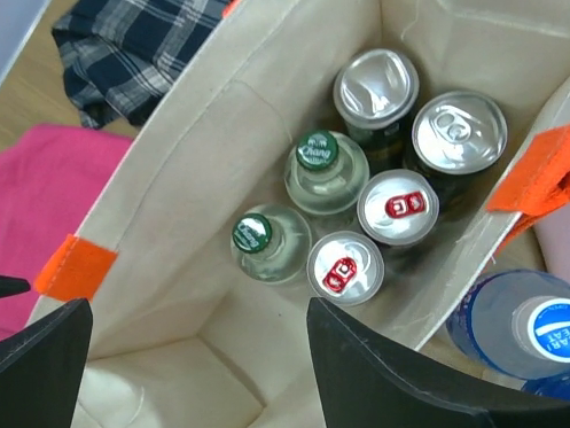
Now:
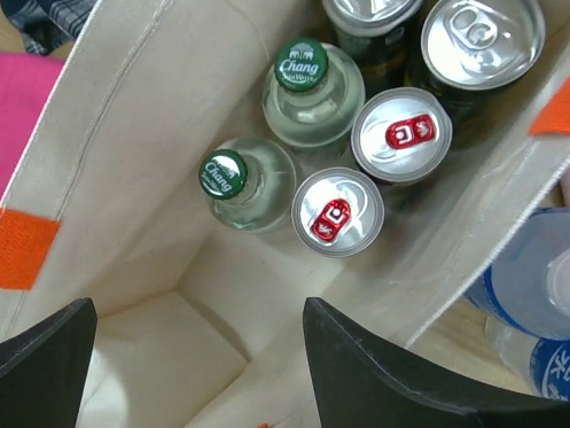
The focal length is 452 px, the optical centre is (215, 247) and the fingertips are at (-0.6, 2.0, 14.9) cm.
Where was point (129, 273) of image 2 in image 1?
[161, 315]
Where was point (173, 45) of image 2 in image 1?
[218, 126]
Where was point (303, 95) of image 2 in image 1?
[318, 173]
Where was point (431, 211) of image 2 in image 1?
[427, 273]
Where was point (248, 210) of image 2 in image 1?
[271, 264]
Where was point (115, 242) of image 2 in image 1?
[156, 279]
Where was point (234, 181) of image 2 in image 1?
[261, 238]
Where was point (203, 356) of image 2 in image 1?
[223, 396]
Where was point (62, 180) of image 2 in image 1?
[123, 221]
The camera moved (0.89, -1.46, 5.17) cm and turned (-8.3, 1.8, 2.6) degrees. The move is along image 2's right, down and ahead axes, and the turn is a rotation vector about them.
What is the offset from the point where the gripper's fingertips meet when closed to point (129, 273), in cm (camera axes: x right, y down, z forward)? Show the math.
Same point in image 1: (161, 315)
Lens distortion: small
Without the rotation = (161, 315) rotated by (8.3, -1.8, -2.6) degrees = (149, 252)
Parallax in y = 252 - 273 = -21 px
Pixels from centre = 252 - 247 = 5 px
Depth = (focal length * move down - pixels from centre * move ahead) / parallax = (452 * (-1.46) - 5 * 5.17) / (-21) = (-659.92 - 25.85) / (-21) = -685.77 / (-21) = 32.7 cm
Right of the camera = (x - centre x) * depth / focal length = (129 - 215) * 32.7 / 452 = -6.2 cm
Down from the camera = (y - centre y) * depth / focal length = (273 - 247) * 32.7 / 452 = 1.9 cm
Offset = (right, down, depth) - fingertips = (-6.2, 1.9, 32.7) - (-0.6, 2.0, 14.9) = (-5.6, -0.1, 17.8) cm
Is that point where the fingertips would close? no
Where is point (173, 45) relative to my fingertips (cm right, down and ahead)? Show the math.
Same point in image 1: (218, 126)
Lens distortion: small
Without the rotation = (218, 126) rotated by (8.3, -1.8, -2.6) degrees = (196, 53)
Parallax in x = 196 - 173 = 23 px
Pixels from centre = 196 - 215 = -19 px
Depth = (focal length * move right - pixels from centre * move ahead) / parallax = (452 * 0.89 - (-19) * 5.17) / 23 = (402.28 - (-98.23)) / 23 = 500.51 / 23 = 21.8 cm
Right of the camera = (x - centre x) * depth / focal length = (173 - 215) * 21.8 / 452 = -2.0 cm
Down from the camera = (y - centre y) * depth / focal length = (45 - 247) * 21.8 / 452 = -9.7 cm
Offset = (right, down, depth) - fingertips = (-2.0, -9.7, 21.8) - (-0.6, 2.0, 14.9) = (-1.4, -11.7, 6.9) cm
Is that point where the fingertips would close? no
